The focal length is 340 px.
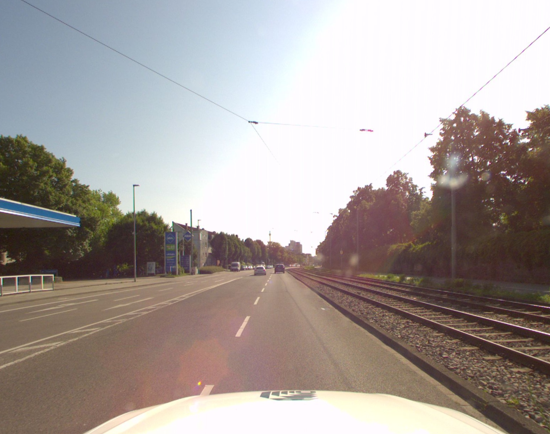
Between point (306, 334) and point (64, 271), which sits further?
point (64, 271)

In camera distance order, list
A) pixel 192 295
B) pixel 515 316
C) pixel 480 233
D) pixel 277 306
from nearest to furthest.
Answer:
pixel 515 316, pixel 277 306, pixel 192 295, pixel 480 233

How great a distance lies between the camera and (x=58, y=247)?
38312 mm

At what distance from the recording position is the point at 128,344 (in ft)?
21.3

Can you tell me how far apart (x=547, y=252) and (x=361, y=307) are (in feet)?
43.4

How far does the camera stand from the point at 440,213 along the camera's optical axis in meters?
28.6

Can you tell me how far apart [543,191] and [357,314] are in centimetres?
2488

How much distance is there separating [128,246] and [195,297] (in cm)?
4361

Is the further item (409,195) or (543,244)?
(409,195)

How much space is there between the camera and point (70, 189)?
41.4m

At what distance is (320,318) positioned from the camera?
30.6 feet

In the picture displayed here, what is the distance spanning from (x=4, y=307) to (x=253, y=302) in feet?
37.1

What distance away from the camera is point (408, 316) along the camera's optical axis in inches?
365

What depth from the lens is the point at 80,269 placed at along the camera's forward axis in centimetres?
5631

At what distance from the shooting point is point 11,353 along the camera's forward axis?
598cm

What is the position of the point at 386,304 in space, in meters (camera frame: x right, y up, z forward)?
(3.88, -3.01, 11.41)

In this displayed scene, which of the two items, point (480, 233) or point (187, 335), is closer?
point (187, 335)

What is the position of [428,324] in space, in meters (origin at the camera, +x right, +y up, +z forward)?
(3.77, -2.61, 7.98)

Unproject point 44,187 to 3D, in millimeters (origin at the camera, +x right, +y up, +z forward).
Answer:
(-24808, 2981, 38177)

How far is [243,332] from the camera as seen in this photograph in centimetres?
754

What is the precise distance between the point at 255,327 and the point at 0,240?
1773 inches

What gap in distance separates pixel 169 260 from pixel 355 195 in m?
38.1

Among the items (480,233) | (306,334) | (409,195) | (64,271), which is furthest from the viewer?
(409,195)
